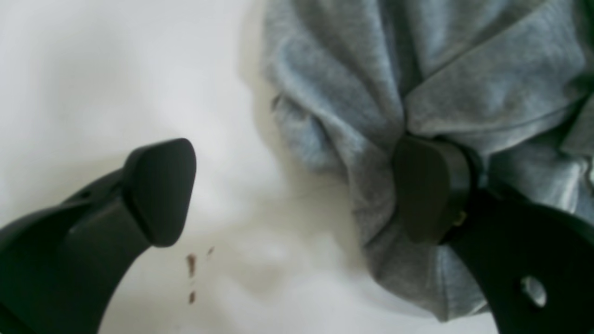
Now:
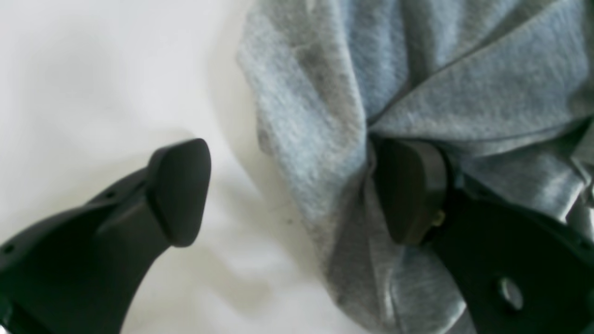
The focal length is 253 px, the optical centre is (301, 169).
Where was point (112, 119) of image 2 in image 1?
[152, 35]
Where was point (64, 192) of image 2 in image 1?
[102, 91]
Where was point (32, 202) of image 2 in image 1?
[73, 96]
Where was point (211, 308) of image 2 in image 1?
[215, 208]
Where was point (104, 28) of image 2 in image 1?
out of view
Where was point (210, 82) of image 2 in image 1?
[242, 14]
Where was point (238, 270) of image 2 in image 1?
[244, 178]
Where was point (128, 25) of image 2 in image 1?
out of view
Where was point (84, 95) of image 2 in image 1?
[132, 12]
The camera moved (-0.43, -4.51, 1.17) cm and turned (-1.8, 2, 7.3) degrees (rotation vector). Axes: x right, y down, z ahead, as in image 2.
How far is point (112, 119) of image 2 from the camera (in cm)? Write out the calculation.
Same point in image 1: (152, 35)
Lens distortion: small
Without the rotation = (152, 35) rotated by (1.8, -2, -7.3) degrees = (120, 43)
Shift in y = 43 - 119 = -76 px
Pixels from centre = 43 - 169 = -126 px
Depth = (focal length × move down - pixels from centre × move ahead) / shift = (253 × (-4.51) - (-126) × 1.17) / (-76) = (-1141.03 - (-147.42)) / (-76) = -993.61 / (-76) = 13.1 cm
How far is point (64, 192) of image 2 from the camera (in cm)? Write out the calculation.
Same point in image 1: (102, 91)
Lens distortion: small
Without the rotation = (102, 91) rotated by (1.8, -2, -7.3) degrees = (76, 107)
Shift in y = 107 - 192 = -85 px
Pixels from centre = 107 - 169 = -62 px
Depth = (focal length × move down - pixels from centre × move ahead) / shift = (253 × (-4.51) - (-62) × 1.17) / (-85) = (-1141.03 - (-72.54)) / (-85) = -1068.49 / (-85) = 12.6 cm
